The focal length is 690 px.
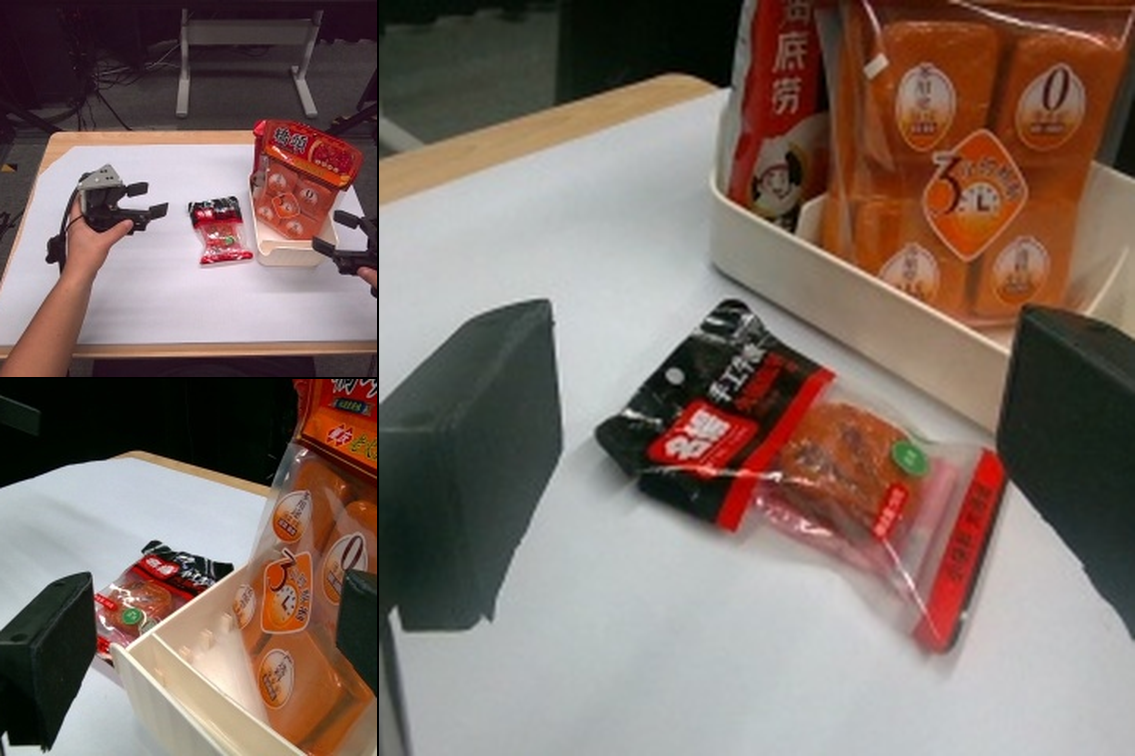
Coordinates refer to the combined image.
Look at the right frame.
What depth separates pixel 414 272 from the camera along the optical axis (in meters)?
0.337

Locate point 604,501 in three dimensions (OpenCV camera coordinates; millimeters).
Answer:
(-59, 48, 264)

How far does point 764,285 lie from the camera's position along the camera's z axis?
1.190ft

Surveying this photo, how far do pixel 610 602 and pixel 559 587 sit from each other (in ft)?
0.060

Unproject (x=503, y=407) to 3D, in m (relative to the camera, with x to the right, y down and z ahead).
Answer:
(-0.030, 0.004, 0.080)

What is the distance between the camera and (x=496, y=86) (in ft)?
6.506

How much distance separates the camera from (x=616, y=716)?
0.686 feet

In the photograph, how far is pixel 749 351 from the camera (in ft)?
1.073

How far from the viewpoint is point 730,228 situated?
355 millimetres

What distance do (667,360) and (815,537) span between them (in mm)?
103

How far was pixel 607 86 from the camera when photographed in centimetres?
147.7

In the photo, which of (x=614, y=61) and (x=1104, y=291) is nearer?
(x=1104, y=291)

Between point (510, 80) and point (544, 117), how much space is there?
1774 mm

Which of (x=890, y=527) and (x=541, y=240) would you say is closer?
(x=890, y=527)

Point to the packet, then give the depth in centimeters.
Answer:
[796,458], 27.4 centimeters

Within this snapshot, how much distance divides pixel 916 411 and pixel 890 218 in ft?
0.305

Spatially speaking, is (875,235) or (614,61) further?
(614,61)

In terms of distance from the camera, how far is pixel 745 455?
274 millimetres
